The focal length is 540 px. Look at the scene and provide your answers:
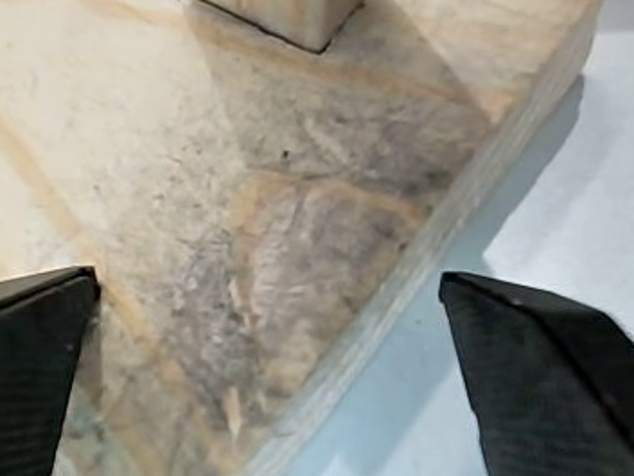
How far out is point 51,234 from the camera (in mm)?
102

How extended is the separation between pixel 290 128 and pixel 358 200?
20 mm

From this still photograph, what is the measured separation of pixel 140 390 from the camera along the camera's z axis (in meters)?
0.087

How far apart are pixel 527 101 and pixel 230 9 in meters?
0.063

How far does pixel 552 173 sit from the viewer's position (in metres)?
0.128

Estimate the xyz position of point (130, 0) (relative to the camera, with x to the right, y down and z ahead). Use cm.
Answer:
(-4.3, -5.5, 12.3)

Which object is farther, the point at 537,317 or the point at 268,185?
the point at 268,185

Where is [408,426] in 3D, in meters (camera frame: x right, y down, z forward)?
(0.018, 0.037, 0.109)

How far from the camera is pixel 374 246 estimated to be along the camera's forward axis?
3.62 inches

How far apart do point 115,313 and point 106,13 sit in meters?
0.073

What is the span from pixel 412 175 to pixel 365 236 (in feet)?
0.046

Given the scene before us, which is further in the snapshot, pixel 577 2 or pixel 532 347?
pixel 577 2

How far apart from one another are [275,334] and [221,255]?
0.057ft

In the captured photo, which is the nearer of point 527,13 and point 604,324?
point 604,324

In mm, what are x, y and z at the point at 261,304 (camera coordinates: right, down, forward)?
(-9, 11, 90)

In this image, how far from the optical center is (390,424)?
0.109 m

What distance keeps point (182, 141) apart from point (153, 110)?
0.43 inches

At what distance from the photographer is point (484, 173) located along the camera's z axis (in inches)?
4.15

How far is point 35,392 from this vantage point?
0.239 ft

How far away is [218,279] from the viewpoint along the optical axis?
93 millimetres

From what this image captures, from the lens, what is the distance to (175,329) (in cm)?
9.0
